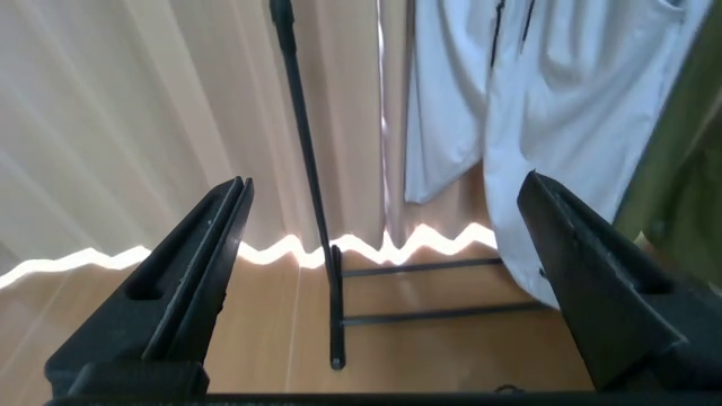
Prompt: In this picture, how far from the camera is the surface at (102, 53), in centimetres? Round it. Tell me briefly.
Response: Roughly 77 cm.

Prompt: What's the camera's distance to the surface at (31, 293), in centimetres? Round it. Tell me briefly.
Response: Somewhere near 131 cm.

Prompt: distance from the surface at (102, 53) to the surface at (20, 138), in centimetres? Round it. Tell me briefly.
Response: Best guess: 38 cm.

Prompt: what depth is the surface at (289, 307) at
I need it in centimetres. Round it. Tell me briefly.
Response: Looks like 114 cm.

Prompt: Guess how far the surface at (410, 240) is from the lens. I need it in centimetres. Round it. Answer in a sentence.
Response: It's 123 cm away.

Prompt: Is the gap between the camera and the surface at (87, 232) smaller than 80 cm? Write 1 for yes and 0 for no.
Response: 0

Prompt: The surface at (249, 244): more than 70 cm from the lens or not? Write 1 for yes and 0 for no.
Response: 1

